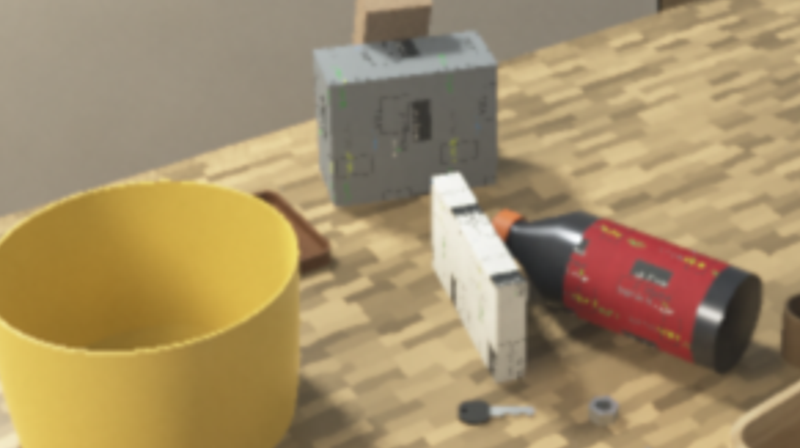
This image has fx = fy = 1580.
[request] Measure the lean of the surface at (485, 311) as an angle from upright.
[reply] 0 deg.
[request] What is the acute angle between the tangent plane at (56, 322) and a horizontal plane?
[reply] 84 deg.
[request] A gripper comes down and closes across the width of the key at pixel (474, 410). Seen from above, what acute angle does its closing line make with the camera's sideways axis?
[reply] 88 deg.
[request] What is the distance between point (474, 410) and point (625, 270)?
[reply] 125 millimeters.
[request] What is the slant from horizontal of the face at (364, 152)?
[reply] 90 deg.
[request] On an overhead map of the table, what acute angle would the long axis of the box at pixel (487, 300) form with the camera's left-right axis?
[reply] 75 deg.
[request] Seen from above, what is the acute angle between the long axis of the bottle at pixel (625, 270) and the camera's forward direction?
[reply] 51 deg.
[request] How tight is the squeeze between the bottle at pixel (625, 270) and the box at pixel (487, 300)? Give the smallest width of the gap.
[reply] 10 millimeters.
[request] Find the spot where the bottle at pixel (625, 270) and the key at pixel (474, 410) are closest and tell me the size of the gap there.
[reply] 78 millimeters.
